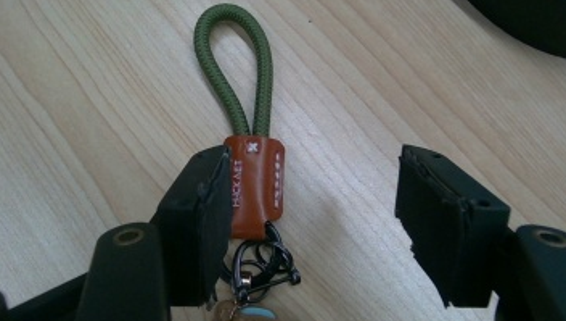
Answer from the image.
Operator: How far away from the viewer does the dark metal clip near (264, 265) sit?
A: 0.268 meters
B: 0.136 meters
C: 0.529 meters
D: 1.045 meters
Robot: B: 0.136 meters
Operator: Less than 0.35 meters between the lens and pixel (76, 128)?
A: No
B: Yes
Robot: B: Yes
Operator: Which one is more distant from the lens: pixel (355, 20) or pixel (348, 273)?
A: pixel (355, 20)
B: pixel (348, 273)
Robot: A: pixel (355, 20)
Operator: Less than 0.16 meters between the lens and pixel (489, 229)?
A: No
B: Yes
Robot: B: Yes
Operator: At what distance from the camera does pixel (541, 170) appear?
A: 0.075 meters
B: 0.156 meters
Robot: B: 0.156 meters
Operator: From where this photo was taken, how far away is pixel (169, 108)?
A: 0.153 meters
B: 0.071 meters
C: 0.104 meters
Robot: A: 0.153 meters
Operator: More than 0.11 meters between the camera and pixel (518, 219)?
A: Yes
B: No
Robot: A: Yes
Operator: What is the distance between pixel (76, 128) and the dark metal clip near (264, 265), measured point to point?
A: 0.098 meters
B: 0.046 meters
C: 0.207 meters
D: 0.022 meters
Robot: A: 0.098 meters
